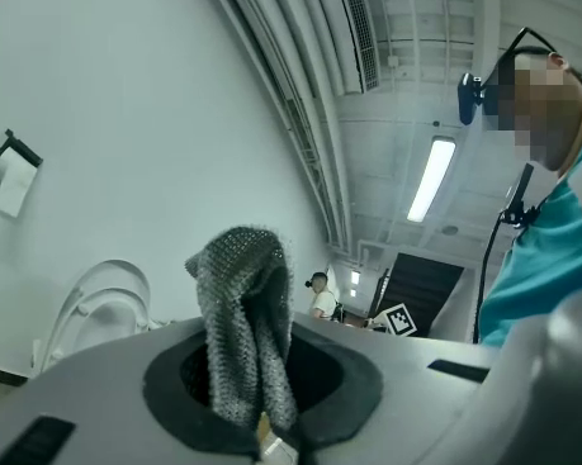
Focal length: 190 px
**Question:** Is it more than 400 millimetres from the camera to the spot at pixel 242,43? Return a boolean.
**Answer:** True

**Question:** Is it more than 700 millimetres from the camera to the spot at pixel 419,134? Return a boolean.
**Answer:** True

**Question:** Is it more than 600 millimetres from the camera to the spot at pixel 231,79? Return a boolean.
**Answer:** True

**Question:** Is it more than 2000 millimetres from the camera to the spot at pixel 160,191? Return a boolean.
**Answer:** False

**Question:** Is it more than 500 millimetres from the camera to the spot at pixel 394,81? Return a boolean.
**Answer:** True

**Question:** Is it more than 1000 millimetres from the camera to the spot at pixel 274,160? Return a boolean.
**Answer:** True

